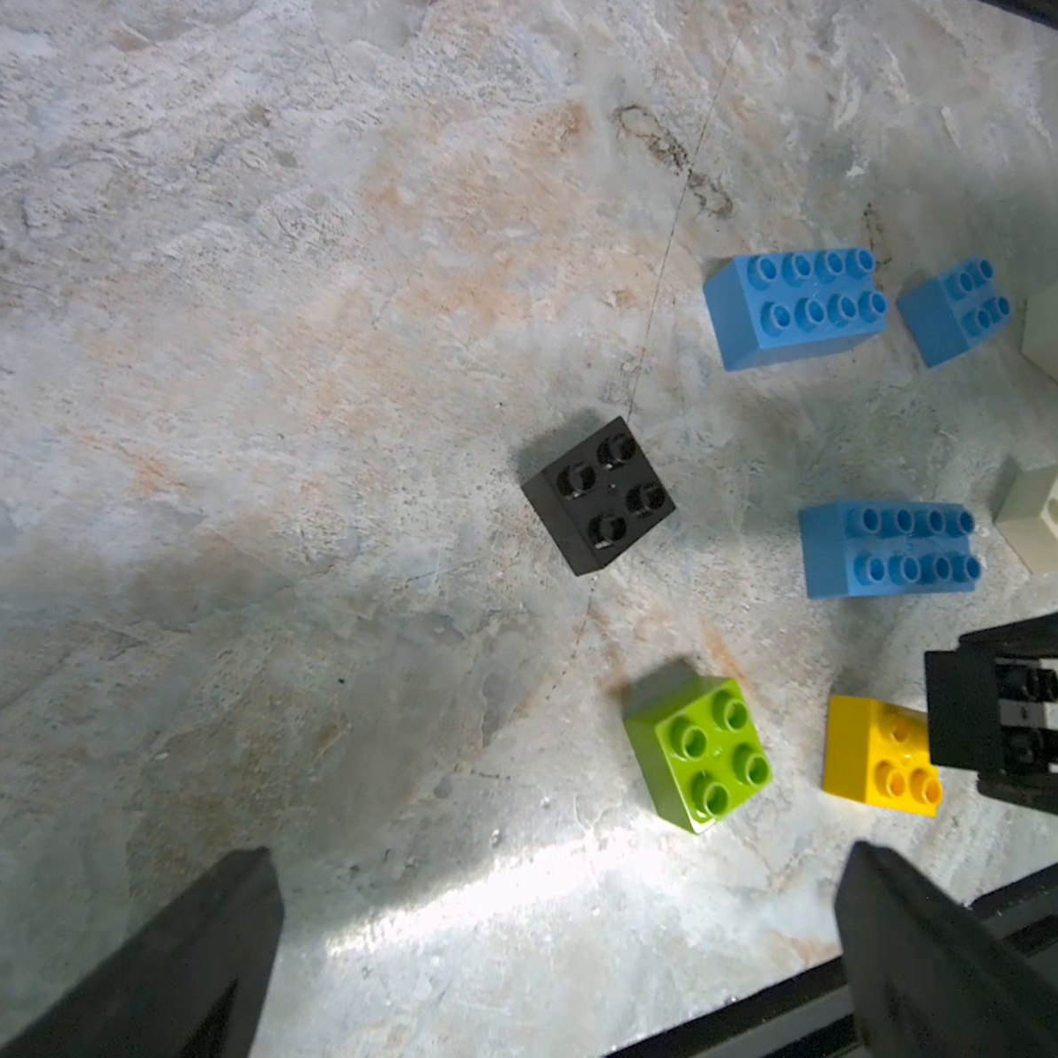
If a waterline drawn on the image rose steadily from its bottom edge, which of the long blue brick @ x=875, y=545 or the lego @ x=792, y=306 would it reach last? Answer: the lego
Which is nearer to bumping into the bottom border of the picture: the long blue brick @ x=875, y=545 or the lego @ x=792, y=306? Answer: the long blue brick
